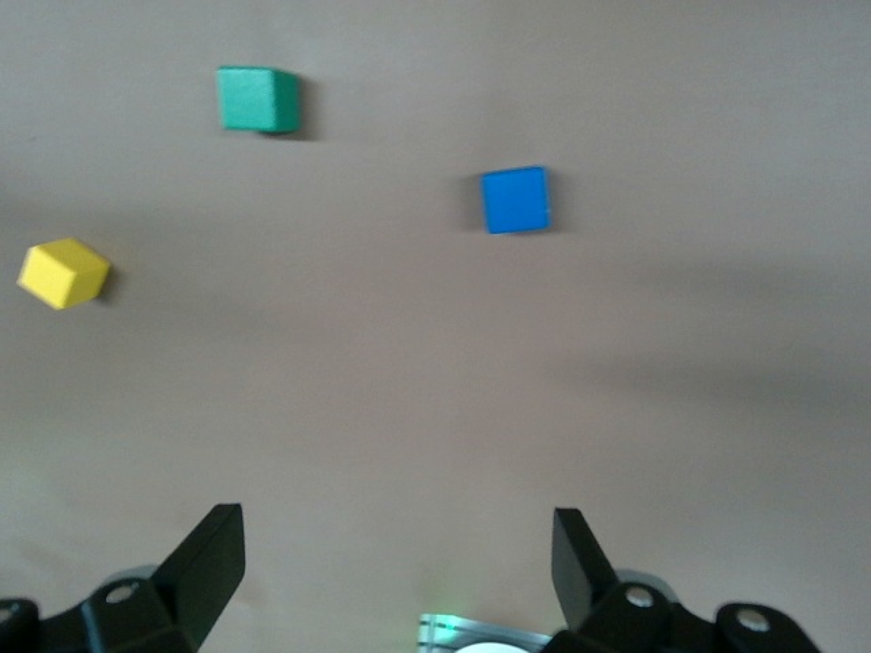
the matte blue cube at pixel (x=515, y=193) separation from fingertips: 323 millimeters
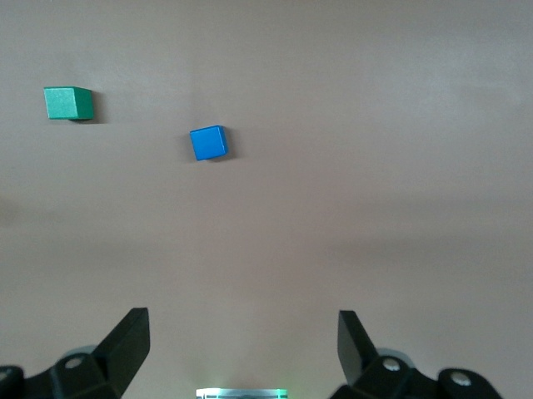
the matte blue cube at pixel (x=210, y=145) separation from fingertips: 403 millimeters
